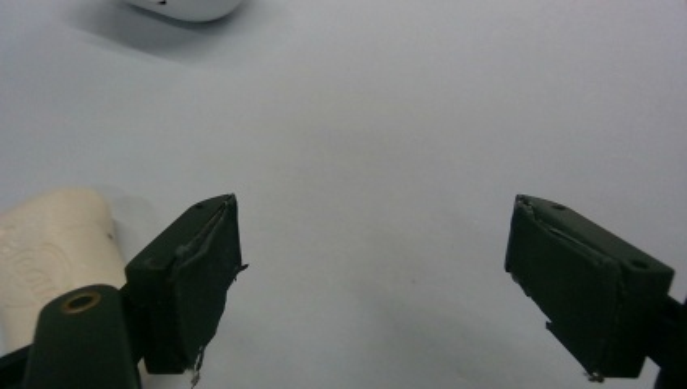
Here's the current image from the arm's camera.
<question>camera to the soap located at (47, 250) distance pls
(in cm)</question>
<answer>Depth: 12.4 cm.</answer>
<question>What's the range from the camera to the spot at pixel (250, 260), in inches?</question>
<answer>It's 6.2 in away.</answer>
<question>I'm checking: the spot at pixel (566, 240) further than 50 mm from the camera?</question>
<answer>yep</answer>
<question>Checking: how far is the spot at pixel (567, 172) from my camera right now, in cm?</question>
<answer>About 18.0 cm from the camera.</answer>
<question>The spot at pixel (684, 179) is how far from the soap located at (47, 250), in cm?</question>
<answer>That's roughly 28.3 cm.</answer>
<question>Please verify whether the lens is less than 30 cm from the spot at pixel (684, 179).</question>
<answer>yep</answer>
